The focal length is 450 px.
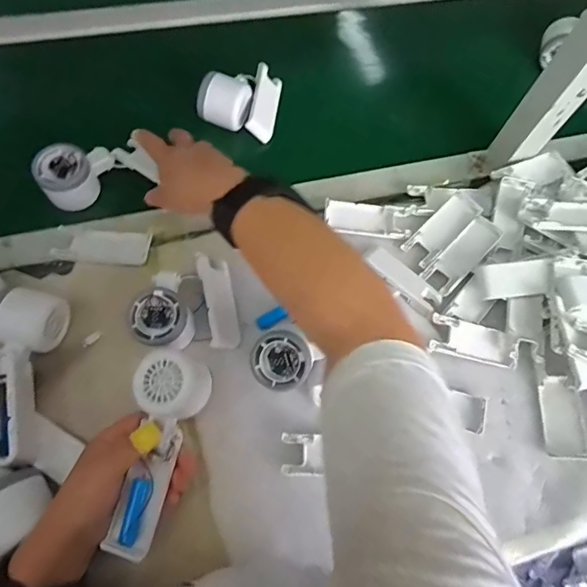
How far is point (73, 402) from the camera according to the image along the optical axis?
444mm

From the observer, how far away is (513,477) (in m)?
0.454

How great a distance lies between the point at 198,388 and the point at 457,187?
0.407 meters

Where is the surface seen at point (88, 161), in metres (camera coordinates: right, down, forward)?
(-0.227, -0.146, 0.497)

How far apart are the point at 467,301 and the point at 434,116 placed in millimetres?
521

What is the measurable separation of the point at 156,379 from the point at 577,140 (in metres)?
0.628

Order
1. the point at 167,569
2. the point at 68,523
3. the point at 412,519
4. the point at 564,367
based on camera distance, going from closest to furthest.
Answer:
the point at 412,519 < the point at 68,523 < the point at 167,569 < the point at 564,367

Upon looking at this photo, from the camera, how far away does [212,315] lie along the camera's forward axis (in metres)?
0.461

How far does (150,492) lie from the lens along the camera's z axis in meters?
0.378

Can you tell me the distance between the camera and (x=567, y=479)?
0.446 meters

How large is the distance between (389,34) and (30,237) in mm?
687

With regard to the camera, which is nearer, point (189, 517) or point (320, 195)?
point (189, 517)

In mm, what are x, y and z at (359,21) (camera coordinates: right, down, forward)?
(116, -478, 791)

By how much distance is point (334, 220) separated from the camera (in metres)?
0.529

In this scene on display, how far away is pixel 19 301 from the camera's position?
1.394 ft

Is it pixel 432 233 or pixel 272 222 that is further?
pixel 432 233

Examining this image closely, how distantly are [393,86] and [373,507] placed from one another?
32.69 inches

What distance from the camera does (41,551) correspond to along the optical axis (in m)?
0.332

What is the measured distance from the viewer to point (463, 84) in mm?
841

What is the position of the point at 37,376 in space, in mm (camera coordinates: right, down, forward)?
(-253, 82, 444)

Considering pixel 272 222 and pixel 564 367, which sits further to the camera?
pixel 564 367

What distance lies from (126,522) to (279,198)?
29.2 centimetres

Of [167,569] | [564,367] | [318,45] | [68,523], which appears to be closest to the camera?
[68,523]
